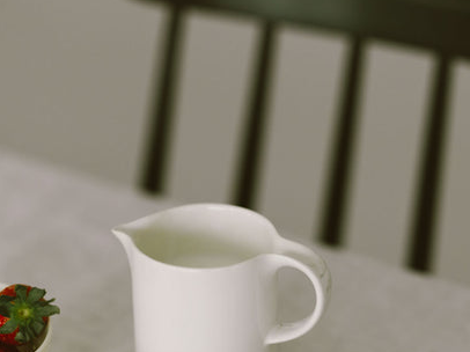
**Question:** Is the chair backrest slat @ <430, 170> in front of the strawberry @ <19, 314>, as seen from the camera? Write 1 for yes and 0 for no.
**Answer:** 0

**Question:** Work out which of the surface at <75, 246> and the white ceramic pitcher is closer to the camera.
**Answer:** Closer: the white ceramic pitcher

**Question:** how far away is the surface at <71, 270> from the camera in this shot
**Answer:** Close to 89.9cm.

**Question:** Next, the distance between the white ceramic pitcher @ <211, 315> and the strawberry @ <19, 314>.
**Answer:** approx 10.1cm

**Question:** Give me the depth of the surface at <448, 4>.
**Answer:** 108.5cm.

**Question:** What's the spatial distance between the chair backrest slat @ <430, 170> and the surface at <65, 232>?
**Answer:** Roughly 37.5cm in a straight line.

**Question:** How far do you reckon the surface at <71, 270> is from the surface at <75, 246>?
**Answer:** Somewhere around 3.5cm.

